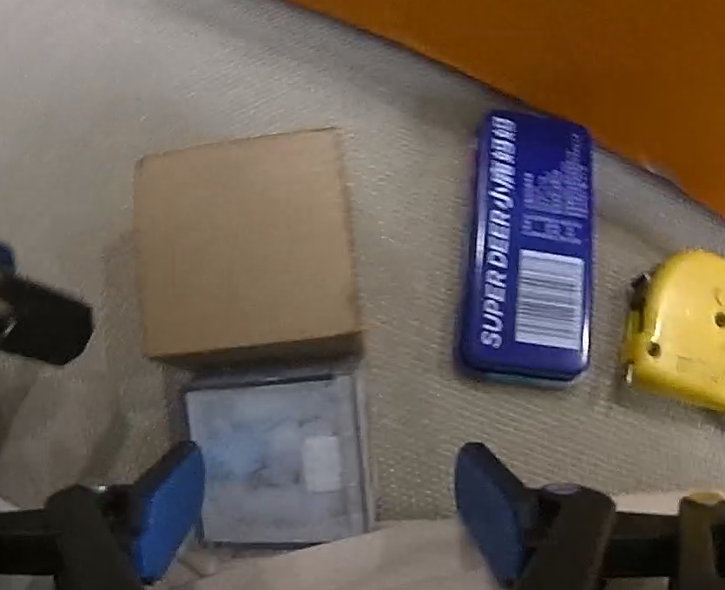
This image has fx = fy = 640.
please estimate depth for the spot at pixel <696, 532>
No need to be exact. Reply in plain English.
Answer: The spot at pixel <696, 532> appears at a camera distance of 0.08 m.
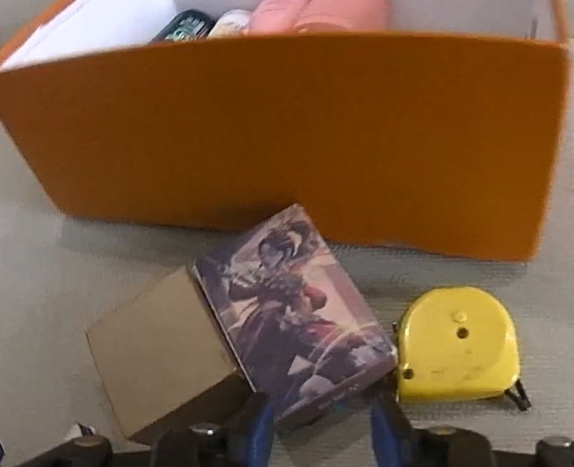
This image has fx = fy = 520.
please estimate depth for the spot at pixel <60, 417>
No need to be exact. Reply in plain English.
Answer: The spot at pixel <60, 417> appears at a camera distance of 0.26 m.
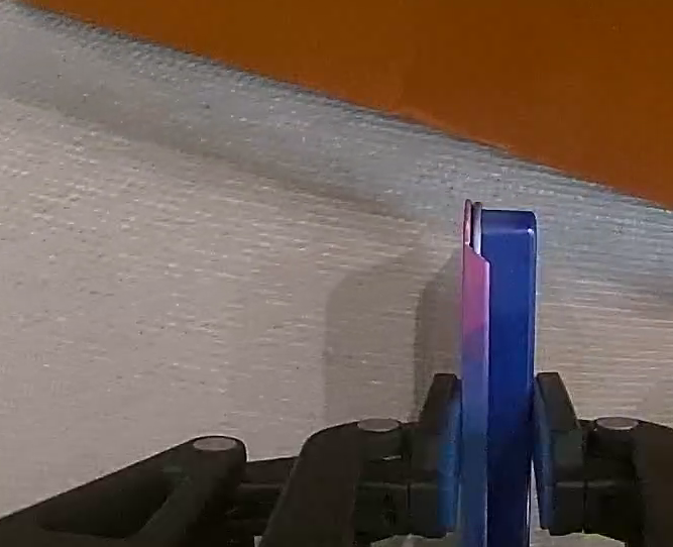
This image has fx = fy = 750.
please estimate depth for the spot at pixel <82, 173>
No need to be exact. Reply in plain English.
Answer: The spot at pixel <82, 173> appears at a camera distance of 0.19 m.
